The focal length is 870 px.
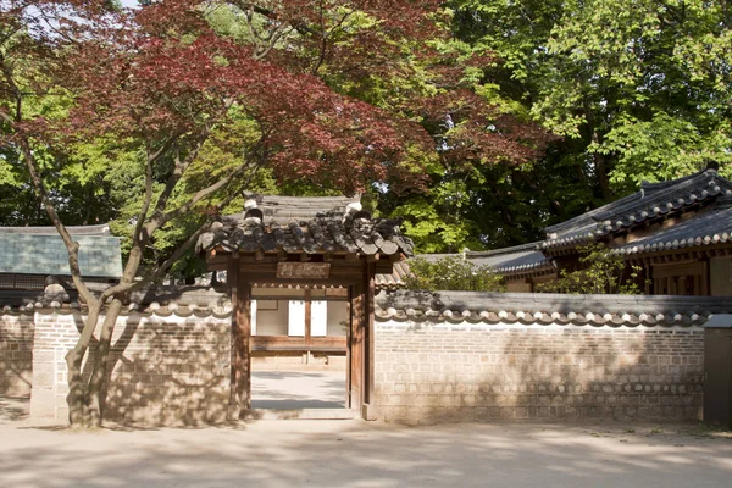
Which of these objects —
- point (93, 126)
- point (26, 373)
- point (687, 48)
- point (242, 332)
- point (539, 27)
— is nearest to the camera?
point (93, 126)

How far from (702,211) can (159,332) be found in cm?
1259

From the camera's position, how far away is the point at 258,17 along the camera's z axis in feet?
98.3

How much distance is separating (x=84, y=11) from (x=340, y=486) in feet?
23.7

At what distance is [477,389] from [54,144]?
721 cm

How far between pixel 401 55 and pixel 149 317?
671 cm

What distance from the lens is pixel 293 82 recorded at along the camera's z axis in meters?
11.3

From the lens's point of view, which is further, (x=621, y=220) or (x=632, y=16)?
(x=632, y=16)

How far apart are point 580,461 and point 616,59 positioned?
17.0 m

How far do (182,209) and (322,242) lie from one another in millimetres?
2109

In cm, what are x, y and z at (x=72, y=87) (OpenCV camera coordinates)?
(-411, -220, 1225)

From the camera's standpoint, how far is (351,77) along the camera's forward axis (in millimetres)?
14039

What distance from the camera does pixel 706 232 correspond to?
1627 centimetres

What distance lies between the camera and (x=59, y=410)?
1261 cm

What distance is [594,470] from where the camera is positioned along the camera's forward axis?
369 inches

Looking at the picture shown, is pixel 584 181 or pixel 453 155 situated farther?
pixel 584 181

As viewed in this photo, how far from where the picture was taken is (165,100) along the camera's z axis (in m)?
11.2

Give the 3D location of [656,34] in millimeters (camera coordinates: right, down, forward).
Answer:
(8306, -5973, 24969)

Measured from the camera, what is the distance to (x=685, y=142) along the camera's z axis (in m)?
25.3

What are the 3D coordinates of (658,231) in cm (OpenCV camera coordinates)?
(646, -28, 1933)

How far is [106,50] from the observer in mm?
11562

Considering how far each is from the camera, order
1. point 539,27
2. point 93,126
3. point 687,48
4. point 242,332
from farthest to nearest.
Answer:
point 539,27, point 687,48, point 242,332, point 93,126

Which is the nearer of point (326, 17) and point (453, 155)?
point (326, 17)
